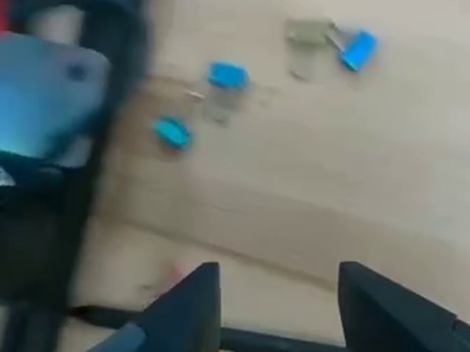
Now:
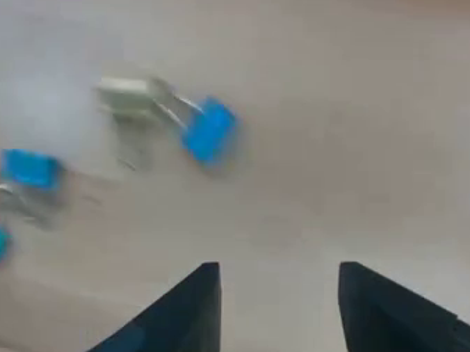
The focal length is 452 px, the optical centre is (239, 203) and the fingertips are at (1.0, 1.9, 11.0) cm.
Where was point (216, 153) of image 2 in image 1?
[362, 66]
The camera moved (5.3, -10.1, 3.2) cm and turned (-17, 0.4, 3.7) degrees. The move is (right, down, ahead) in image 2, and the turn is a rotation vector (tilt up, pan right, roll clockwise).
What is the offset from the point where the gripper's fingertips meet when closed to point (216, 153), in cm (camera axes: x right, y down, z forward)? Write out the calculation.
Match in image 1: (362, 66)
Lens distortion: small
Without the rotation = (362, 66) rotated by (17, -0.4, -3.7) degrees = (362, -109)
Disparity in y = -109 - 153 = -262 px
Pixels from centre = -109 - 203 = -312 px
Depth = (focal length * move down - pixels from centre * move ahead) / disparity = (452 * (-10.1) - (-312) * 3.2) / (-262) = (-4565.2 - (-998.4)) / (-262) = -3566.8 / (-262) = 13.6 cm
Right of the camera = (x - centre x) * depth / focal length = (216 - 239) * 13.6 / 452 = -0.7 cm
Down from the camera = (y - centre y) * depth / focal length = (153 - 203) * 13.6 / 452 = -1.5 cm
Offset = (right, down, depth) - fingertips = (-0.7, -1.5, 13.6) - (1.0, 1.9, 11.0) = (-1.7, -3.4, 2.6) cm
Would the fingertips close on that exact spot? no
